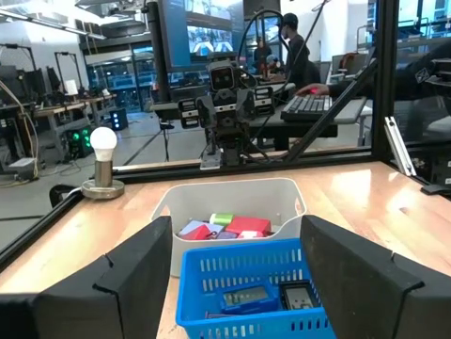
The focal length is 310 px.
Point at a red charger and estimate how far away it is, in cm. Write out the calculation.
Pixel: (243, 222)
Edges: (228, 225), (271, 225)
Apparent size = 271 - 228 = 43 px
Real size: about 6.1 cm
Depth = focal length * real size / apparent size = 310 * 6.1 / 43 = 44.0 cm
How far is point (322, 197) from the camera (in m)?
0.573
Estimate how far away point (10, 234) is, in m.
2.470
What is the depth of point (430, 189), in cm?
53.8
